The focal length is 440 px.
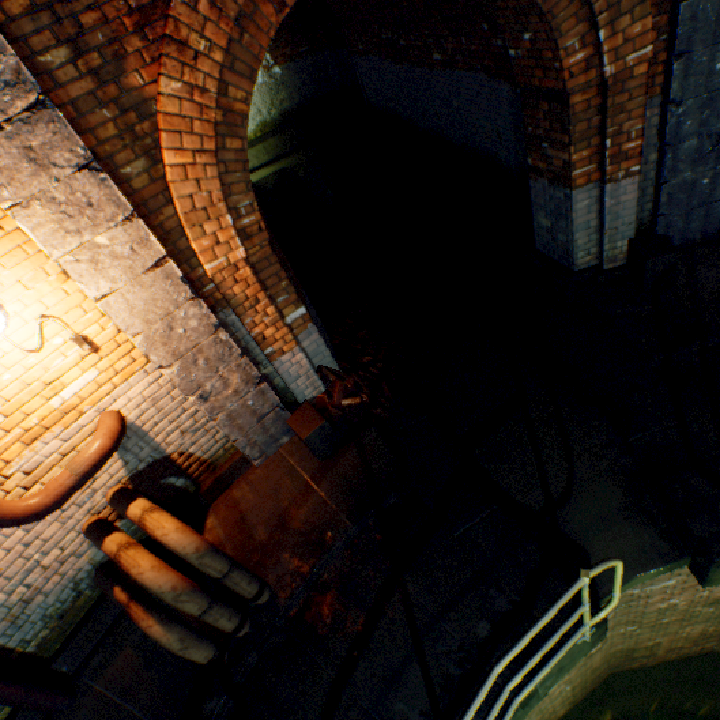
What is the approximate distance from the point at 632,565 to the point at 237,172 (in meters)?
4.94

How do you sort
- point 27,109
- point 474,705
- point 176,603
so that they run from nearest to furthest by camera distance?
point 474,705 → point 27,109 → point 176,603

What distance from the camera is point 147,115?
135 inches

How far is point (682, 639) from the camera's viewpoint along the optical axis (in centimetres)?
572

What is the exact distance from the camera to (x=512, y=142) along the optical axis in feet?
22.7

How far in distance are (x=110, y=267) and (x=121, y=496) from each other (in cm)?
204

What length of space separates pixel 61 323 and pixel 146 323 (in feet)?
1.94

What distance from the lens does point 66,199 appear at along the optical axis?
125 inches

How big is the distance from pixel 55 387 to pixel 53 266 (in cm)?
97

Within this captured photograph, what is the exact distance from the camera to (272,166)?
54.1 feet

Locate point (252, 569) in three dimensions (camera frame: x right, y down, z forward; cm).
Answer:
(-110, 217, 442)

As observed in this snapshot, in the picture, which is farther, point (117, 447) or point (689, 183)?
point (689, 183)

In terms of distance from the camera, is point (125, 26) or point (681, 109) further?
point (681, 109)

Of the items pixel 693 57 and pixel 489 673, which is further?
pixel 693 57

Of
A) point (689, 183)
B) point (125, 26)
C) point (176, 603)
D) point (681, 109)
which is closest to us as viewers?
point (125, 26)

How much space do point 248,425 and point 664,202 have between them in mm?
5141

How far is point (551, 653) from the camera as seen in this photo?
2948 mm

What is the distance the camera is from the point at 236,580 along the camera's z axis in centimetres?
384

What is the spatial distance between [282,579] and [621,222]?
211 inches

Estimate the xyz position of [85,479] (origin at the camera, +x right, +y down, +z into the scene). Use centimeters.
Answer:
(-221, 98, 357)

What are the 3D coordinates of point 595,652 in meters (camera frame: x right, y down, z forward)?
(3.00, 3.73, 5.21)

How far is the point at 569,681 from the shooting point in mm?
5356

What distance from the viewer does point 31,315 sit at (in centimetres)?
343
